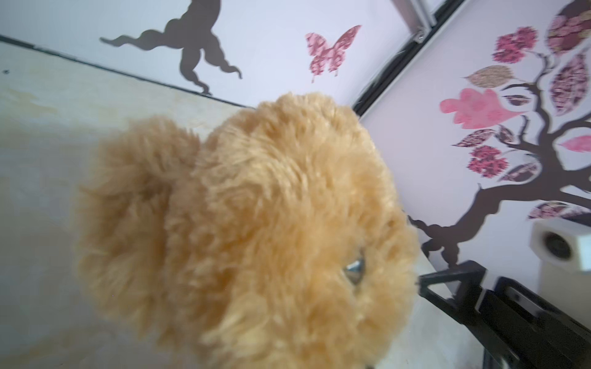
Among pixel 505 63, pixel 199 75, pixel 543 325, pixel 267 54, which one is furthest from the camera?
pixel 505 63

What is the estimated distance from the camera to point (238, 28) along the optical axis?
43.8cm

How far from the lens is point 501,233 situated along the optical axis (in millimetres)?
557

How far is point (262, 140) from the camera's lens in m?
0.078

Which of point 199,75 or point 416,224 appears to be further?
point 416,224

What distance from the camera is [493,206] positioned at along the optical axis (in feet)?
1.857

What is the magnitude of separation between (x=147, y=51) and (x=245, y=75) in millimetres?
202

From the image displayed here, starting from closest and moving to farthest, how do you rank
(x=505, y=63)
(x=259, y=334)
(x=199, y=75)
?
(x=259, y=334) → (x=199, y=75) → (x=505, y=63)

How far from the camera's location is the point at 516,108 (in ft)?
1.762

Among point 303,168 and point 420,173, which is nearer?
point 303,168

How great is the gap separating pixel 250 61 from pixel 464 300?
56.3cm

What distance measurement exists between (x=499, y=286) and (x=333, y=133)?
0.891ft

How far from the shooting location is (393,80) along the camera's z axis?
0.749 metres

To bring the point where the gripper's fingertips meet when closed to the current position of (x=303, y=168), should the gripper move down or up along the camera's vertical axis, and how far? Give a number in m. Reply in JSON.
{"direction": "up", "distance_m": 0.053}

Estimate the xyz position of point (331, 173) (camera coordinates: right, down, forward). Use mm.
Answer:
(13, -1, 80)

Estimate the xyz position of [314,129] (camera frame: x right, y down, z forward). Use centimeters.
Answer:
(0.6, -1.7, 8.3)

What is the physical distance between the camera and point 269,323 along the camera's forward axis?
64 mm

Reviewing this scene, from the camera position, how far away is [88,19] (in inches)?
12.63

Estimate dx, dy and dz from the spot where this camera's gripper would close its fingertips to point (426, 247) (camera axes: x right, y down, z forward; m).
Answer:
(0.420, 0.170, 0.585)

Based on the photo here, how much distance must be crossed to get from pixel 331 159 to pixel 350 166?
10mm

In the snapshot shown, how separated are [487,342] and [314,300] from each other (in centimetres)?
26.1

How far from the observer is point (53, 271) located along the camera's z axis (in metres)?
0.175

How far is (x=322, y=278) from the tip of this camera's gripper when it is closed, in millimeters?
30

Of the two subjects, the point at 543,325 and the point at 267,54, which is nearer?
the point at 543,325

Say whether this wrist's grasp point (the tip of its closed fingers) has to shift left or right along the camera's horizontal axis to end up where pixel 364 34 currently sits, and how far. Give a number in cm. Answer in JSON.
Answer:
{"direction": "right", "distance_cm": 19.4}

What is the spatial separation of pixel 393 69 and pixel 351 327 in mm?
852

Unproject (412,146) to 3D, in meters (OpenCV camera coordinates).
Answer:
(0.391, -0.093, 0.707)
